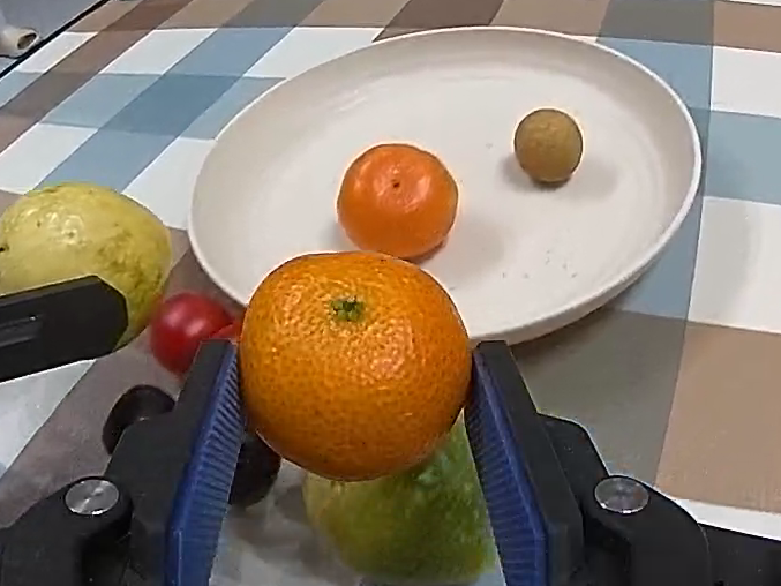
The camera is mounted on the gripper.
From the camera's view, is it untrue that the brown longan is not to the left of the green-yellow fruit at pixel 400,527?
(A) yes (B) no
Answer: B
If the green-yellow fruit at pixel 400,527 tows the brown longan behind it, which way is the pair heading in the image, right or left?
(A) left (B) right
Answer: A
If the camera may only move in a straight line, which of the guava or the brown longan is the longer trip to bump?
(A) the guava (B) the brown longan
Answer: B
